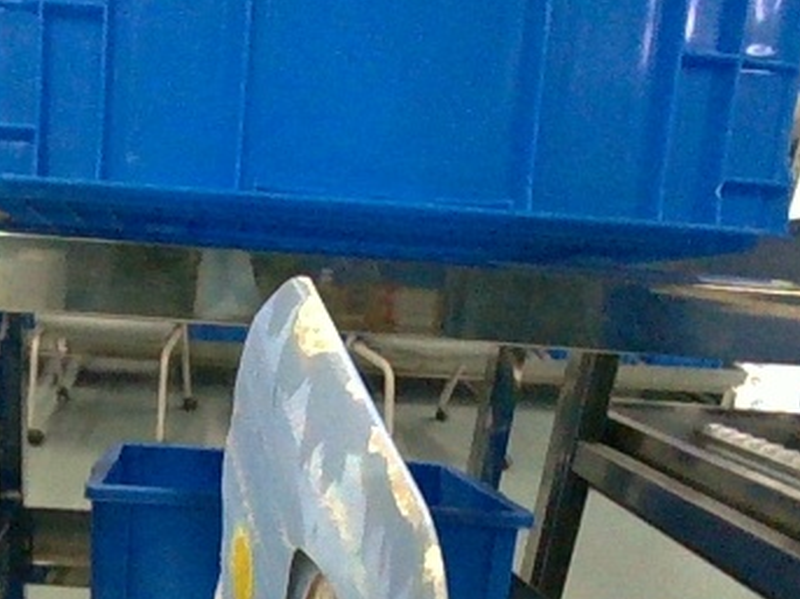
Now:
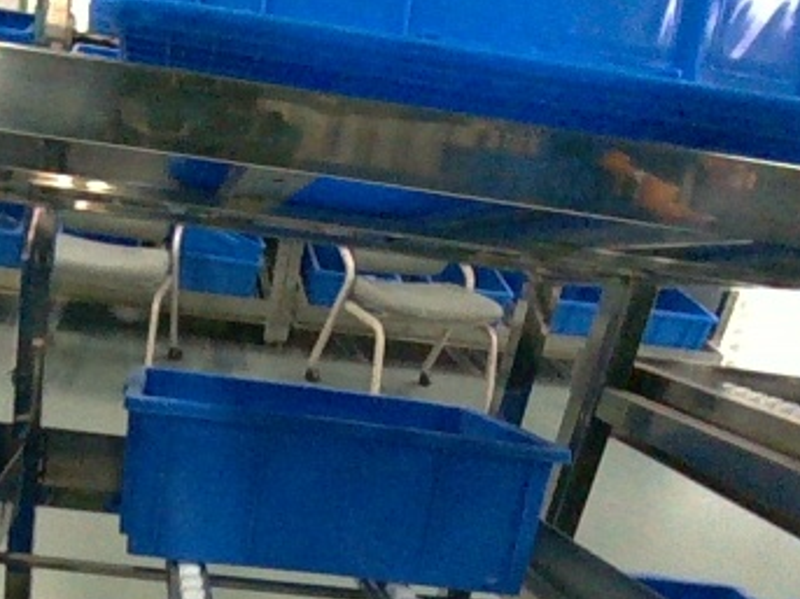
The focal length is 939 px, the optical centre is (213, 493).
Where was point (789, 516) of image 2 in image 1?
[750, 577]
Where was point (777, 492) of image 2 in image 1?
[738, 553]
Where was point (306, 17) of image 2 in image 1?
[141, 180]
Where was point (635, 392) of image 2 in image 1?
[610, 446]
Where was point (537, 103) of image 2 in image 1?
[382, 238]
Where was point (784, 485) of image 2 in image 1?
[744, 546]
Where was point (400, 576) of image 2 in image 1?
out of view
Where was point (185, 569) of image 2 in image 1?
out of view
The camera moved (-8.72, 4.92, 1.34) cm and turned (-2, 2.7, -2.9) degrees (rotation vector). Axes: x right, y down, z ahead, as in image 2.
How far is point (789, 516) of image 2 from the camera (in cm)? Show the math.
Same point in image 1: (750, 577)
Lens distortion: small
Without the rotation = (750, 577) rotated by (2, -2.7, 2.9) degrees = (687, 568)
Shift in x = 687 - 789 = -102 px
Pixels from centre = 687 - 213 = 474 px
Depth = (focal length · move right - pixels from centre · move ahead) / shift = (939 · (-8.72) - 474 · 1.34) / (-102) = (-8188.08 - 635.16) / (-102) = -8823.24 / (-102) = 86.5 cm
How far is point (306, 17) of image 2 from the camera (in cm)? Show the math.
Same point in image 1: (141, 180)
Lens distortion: small
Without the rotation = (141, 180) rotated by (2, -2.7, 2.9) degrees = (112, 137)
Shift in x = 112 - 306 = -194 px
Pixels from centre = 112 - 213 = -101 px
Depth = (focal length · move right - pixels from centre · move ahead) / shift = (939 · (-8.72) - (-101) · 1.34) / (-194) = (-8188.08 - (-135.34)) / (-194) = -8052.74 / (-194) = 41.5 cm
